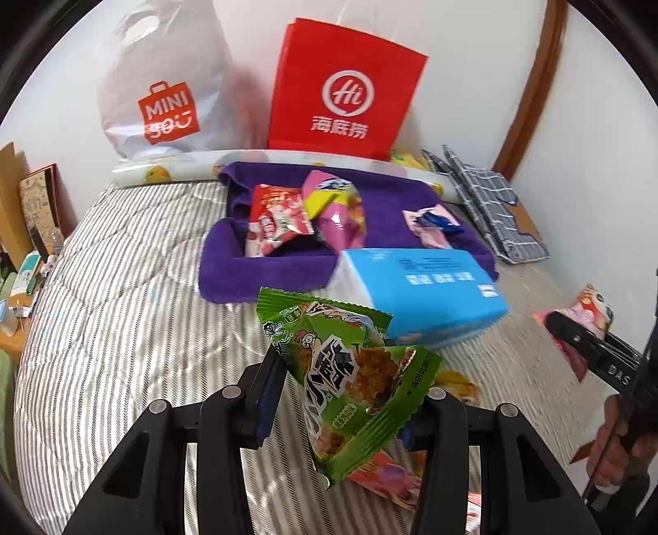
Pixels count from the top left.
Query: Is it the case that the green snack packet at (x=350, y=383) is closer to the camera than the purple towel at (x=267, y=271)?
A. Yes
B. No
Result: A. Yes
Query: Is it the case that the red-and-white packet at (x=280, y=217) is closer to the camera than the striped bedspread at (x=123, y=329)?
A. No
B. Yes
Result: A. No
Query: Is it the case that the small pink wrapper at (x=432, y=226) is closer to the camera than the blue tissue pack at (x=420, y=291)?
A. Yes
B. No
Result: B. No
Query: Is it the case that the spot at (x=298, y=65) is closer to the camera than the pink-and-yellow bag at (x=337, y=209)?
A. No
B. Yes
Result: A. No
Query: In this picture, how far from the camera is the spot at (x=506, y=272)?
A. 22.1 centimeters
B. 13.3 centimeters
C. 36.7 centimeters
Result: C. 36.7 centimeters
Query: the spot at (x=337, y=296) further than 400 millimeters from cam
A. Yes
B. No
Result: B. No
